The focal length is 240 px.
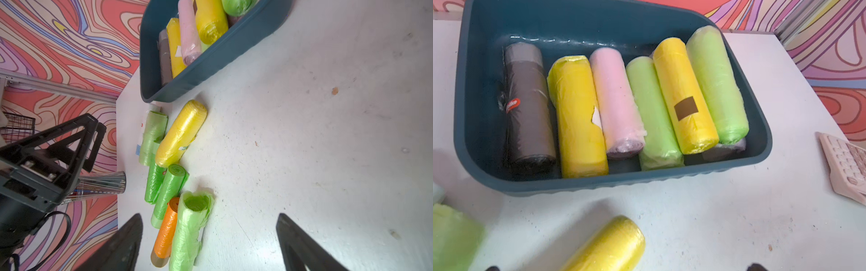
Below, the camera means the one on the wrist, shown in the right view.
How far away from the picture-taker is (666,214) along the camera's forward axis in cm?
30.2

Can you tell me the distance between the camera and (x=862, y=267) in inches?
15.34

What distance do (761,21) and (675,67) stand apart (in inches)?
17.16

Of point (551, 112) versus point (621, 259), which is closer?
point (621, 259)

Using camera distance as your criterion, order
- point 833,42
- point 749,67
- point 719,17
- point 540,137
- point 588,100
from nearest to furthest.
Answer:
point 540,137, point 588,100, point 749,67, point 719,17, point 833,42

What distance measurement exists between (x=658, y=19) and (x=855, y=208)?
0.431 metres

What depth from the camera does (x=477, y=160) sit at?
0.640ft

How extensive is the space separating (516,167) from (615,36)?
0.242 m

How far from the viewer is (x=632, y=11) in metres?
0.362

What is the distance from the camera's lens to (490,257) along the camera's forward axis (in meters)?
0.210

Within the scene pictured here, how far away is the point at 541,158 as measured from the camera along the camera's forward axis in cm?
23.7

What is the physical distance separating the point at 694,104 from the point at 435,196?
0.866ft

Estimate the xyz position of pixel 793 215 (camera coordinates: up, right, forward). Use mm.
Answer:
(-111, 208, 385)

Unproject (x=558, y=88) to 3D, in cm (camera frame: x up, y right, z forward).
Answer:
(5.1, -10.8, 27.8)

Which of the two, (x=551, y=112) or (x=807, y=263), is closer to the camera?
(x=551, y=112)

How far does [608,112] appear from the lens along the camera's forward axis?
0.282 metres

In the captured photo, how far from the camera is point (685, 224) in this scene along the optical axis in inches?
12.09

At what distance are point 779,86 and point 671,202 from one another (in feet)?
1.200

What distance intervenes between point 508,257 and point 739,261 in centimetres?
26.5

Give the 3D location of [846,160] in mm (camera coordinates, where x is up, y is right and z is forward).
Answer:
(-42, 335, 465)

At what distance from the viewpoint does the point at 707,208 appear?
330mm

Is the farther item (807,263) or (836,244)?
(836,244)

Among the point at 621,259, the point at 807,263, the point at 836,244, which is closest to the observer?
the point at 621,259
